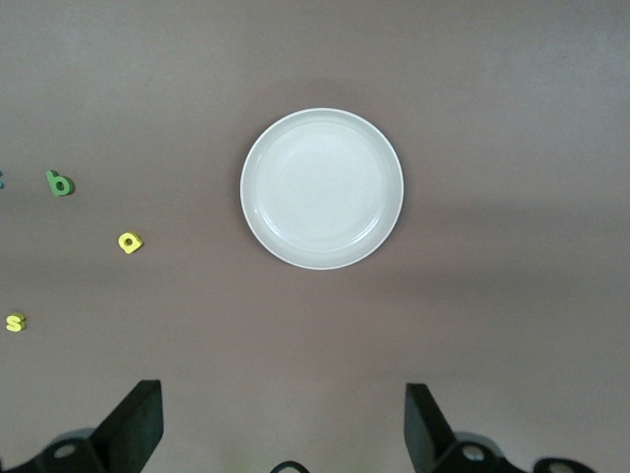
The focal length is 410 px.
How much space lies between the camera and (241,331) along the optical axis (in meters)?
0.581

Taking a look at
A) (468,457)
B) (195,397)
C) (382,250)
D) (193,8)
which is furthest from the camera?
(195,397)

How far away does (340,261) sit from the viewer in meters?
0.535

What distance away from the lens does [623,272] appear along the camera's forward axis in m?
0.557

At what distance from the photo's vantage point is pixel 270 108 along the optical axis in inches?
19.66

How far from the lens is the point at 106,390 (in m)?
0.608

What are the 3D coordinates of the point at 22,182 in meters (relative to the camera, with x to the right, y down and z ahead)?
(-0.373, -0.069, 0.523)

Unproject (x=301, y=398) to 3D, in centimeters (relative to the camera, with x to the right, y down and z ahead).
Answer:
(-2.0, 24.2, 61.2)

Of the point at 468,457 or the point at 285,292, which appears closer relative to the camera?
the point at 468,457

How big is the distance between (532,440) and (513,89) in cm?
52.2

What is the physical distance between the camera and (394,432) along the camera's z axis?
628 mm

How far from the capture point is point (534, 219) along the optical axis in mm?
537

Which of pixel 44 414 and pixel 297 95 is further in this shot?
pixel 44 414

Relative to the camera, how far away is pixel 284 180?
20.33 inches

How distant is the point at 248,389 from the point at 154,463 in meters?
0.211

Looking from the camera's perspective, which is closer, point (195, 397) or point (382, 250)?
point (382, 250)

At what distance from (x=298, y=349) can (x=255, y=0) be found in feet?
1.469

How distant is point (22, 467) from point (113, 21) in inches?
19.77

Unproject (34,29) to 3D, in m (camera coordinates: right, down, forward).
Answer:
(-0.323, -0.239, 0.475)

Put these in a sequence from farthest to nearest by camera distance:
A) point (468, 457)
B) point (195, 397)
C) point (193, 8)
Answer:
point (195, 397) > point (193, 8) > point (468, 457)

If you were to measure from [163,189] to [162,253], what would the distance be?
87 mm

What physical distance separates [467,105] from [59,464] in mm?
516

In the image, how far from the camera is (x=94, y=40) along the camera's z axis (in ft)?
1.568
